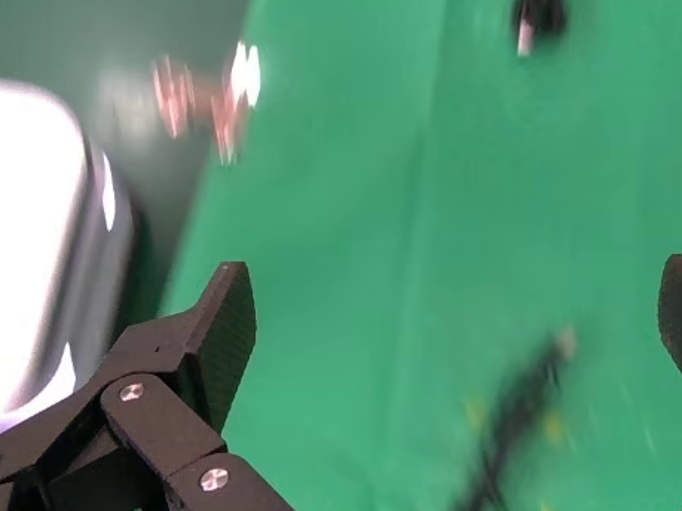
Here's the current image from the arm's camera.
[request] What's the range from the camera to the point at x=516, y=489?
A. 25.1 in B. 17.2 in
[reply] B.
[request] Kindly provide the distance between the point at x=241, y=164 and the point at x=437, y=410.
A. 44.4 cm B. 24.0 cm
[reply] B.
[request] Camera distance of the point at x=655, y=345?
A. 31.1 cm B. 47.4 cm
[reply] B.
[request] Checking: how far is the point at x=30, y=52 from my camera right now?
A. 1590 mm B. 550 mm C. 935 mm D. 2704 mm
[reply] B.
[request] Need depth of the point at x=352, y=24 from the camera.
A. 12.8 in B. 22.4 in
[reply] B.
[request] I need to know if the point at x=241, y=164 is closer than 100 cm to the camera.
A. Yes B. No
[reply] A.
